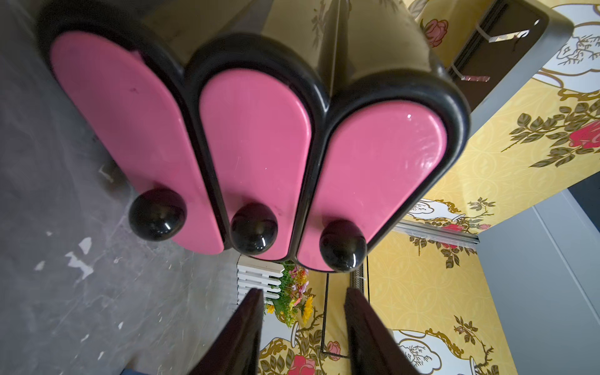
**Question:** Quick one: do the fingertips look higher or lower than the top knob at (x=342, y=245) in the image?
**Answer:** Lower.

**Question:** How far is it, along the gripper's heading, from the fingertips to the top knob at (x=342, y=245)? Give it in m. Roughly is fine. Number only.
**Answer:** 0.03

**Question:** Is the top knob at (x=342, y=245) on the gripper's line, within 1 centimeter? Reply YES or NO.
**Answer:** NO.

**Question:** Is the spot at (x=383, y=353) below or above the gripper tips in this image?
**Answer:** Below.

